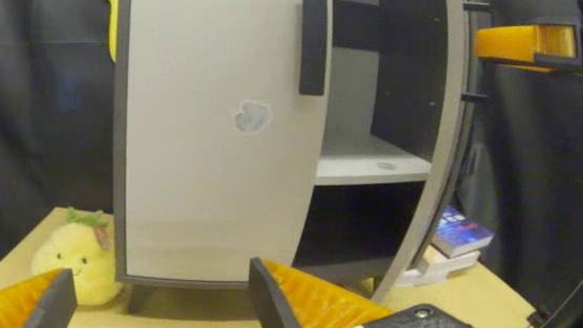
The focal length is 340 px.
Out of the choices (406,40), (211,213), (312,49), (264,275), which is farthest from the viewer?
(406,40)

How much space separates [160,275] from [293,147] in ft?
0.522

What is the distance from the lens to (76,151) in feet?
1.371

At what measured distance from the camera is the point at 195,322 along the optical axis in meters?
0.319

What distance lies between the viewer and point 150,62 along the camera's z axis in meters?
0.186

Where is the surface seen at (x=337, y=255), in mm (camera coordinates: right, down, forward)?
(52, 103, 327)

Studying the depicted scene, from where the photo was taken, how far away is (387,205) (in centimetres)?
38.8

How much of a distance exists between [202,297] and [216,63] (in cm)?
30.0

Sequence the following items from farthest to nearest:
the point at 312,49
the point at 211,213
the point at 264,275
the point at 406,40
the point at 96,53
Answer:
the point at 96,53
the point at 406,40
the point at 211,213
the point at 312,49
the point at 264,275

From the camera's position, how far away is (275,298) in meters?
0.117

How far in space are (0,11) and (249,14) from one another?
0.401 m

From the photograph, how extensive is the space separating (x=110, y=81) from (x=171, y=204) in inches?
11.14

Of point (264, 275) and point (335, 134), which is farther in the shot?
point (335, 134)

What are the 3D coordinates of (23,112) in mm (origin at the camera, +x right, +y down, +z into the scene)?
(-374, -71, 355)

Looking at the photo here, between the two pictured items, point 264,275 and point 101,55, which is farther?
point 101,55

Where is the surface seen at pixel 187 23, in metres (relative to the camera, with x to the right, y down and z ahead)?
(-0.061, -0.099, 0.184)

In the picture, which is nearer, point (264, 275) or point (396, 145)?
point (264, 275)

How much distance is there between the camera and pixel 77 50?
1.182 feet

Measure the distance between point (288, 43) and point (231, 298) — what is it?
0.319 metres

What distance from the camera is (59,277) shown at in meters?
0.104

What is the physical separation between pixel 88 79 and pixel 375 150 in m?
0.385

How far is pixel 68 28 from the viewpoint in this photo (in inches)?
13.51

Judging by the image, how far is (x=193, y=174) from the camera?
222 mm
